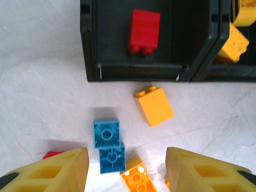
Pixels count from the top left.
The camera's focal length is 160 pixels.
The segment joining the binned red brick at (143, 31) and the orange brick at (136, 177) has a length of 7 in.
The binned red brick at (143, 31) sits 7 in from the camera.
